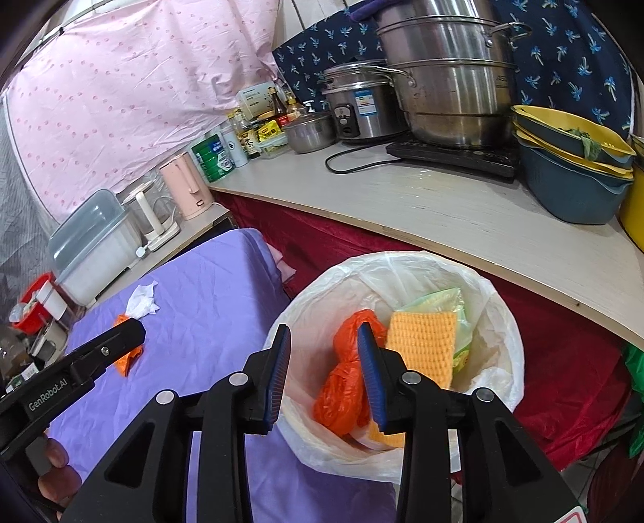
Comparing how far the spot at x=431, y=88 and the spot at x=182, y=417 are from the camera, the nearer is the spot at x=182, y=417.
Depth-wise, of the spot at x=376, y=293 and the spot at x=301, y=181, the nearer is the spot at x=376, y=293.
Of the pair the spot at x=125, y=280 and the spot at x=294, y=391, the one farther out is the spot at x=125, y=280.
